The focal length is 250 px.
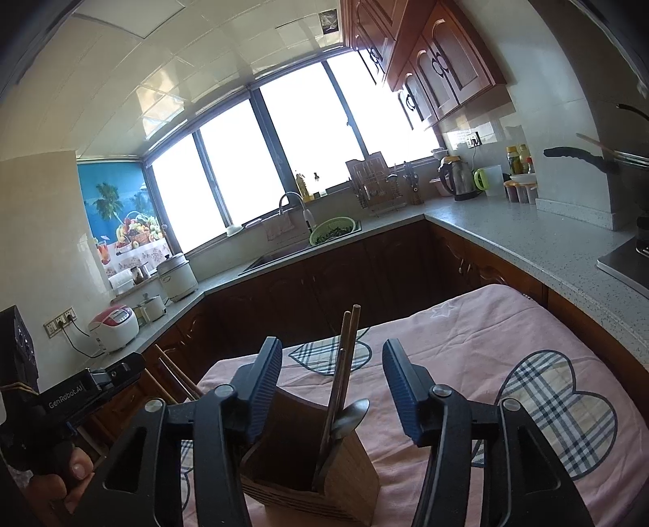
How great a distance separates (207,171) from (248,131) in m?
0.56

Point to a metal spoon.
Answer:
(353,413)

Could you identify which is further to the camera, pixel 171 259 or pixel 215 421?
pixel 171 259

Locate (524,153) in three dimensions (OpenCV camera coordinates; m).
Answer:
(0.846, -0.538, 0.734)

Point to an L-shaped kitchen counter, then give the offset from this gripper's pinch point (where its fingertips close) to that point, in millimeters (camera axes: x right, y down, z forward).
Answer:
(506, 235), offset (481, -152, 420)

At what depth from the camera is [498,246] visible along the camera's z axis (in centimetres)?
52.0

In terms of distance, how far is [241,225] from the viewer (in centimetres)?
221.1

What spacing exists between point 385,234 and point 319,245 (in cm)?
41.2

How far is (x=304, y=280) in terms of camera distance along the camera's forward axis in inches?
60.31

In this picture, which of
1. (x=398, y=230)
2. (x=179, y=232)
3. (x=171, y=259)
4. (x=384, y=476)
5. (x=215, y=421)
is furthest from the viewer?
(x=179, y=232)

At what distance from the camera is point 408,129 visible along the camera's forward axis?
2013 mm

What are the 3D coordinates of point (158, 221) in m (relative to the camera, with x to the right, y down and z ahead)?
(-1.696, -0.561, 2.008)

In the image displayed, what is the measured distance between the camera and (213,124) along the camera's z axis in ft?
6.43

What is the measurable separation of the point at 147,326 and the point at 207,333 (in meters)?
0.42

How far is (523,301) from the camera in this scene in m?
0.36

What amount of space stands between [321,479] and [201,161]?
8.699 ft

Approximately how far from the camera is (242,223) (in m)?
2.30

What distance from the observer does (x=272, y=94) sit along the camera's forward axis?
191.0cm

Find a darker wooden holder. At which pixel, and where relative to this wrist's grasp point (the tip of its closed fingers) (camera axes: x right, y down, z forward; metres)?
[348, 465], offset (0.013, 0.108, 0.022)

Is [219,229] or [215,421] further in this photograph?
[219,229]
